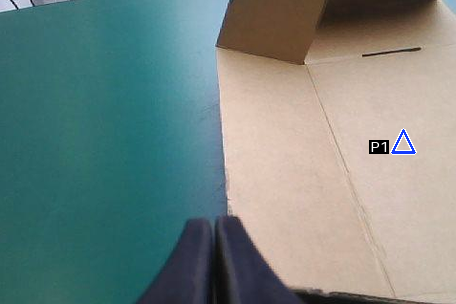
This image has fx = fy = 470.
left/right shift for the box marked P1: right 15.8 cm
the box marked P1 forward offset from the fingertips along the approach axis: 25.3 cm
